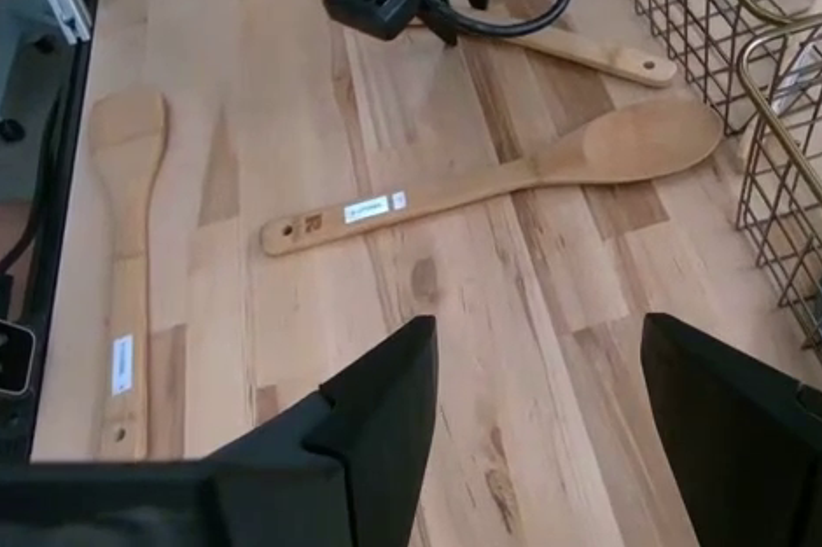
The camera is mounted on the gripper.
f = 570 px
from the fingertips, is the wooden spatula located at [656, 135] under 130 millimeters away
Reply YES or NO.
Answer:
NO
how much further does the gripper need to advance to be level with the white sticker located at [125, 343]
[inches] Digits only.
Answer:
8.3
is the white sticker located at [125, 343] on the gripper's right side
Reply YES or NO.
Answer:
NO
